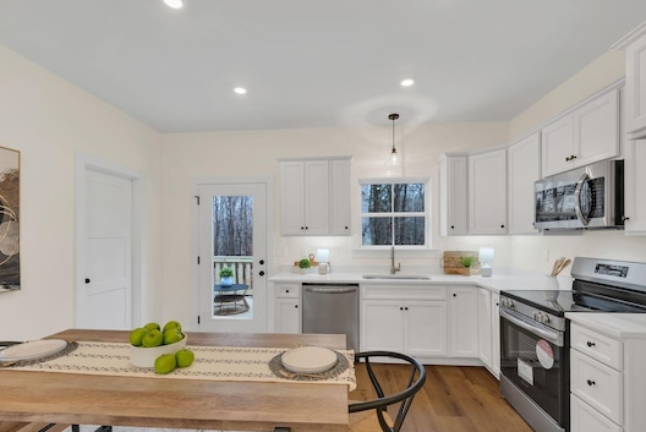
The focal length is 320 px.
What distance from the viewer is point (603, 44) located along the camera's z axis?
2.37 meters

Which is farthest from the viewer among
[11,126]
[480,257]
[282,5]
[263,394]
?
[480,257]

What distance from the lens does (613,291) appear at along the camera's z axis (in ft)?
7.27

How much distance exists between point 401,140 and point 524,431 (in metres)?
3.09

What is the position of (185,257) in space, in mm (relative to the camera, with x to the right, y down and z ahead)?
(-1809, 558, 4137)

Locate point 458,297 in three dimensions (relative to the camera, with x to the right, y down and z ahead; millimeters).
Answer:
(1407, 862, 3267)

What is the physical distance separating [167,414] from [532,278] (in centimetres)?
346

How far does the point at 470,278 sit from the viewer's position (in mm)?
3405

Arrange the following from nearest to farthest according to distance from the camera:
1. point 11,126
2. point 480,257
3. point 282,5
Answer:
1. point 282,5
2. point 11,126
3. point 480,257

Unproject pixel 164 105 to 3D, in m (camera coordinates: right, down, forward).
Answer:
(-1.67, -1.15, 3.39)

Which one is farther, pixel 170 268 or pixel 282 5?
pixel 170 268

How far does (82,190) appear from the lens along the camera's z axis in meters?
2.96

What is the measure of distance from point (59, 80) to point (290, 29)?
214 centimetres

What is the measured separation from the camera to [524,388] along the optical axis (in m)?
2.30

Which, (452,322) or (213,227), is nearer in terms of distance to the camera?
(452,322)

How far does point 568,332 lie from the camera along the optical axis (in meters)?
1.91

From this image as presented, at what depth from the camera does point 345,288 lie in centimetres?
336

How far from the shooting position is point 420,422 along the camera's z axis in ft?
7.57

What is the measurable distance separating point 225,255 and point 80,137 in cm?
194

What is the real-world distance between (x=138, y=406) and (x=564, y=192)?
9.41 ft

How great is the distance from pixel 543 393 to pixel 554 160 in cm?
177

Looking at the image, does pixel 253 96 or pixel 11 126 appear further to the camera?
pixel 253 96

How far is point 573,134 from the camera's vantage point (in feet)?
7.89
